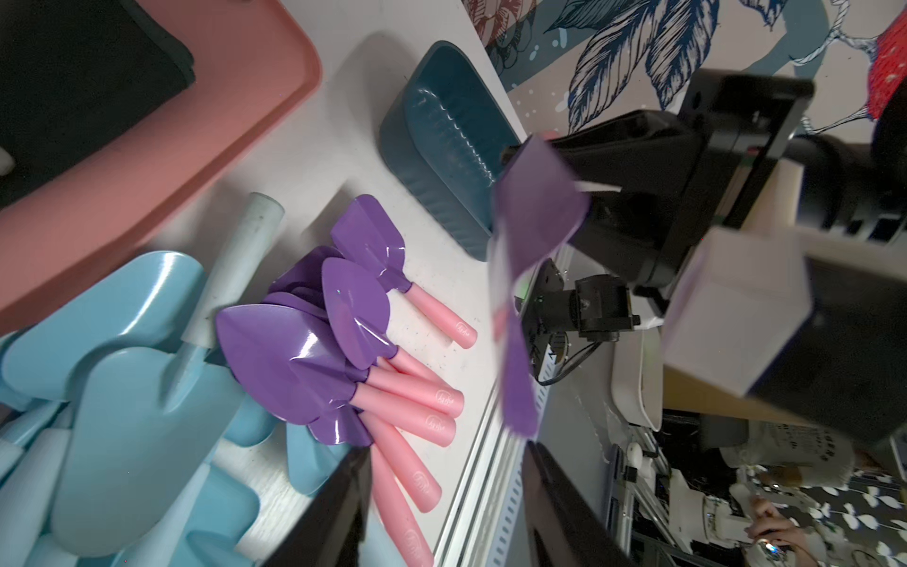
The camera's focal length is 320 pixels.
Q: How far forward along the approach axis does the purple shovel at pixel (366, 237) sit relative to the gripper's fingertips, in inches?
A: 9.1in
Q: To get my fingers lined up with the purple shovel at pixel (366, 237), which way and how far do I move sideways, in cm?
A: left 7.9cm
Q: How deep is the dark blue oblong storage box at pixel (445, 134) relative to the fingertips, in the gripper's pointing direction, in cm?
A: 39.9cm
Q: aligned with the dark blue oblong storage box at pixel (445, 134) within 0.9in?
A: nope
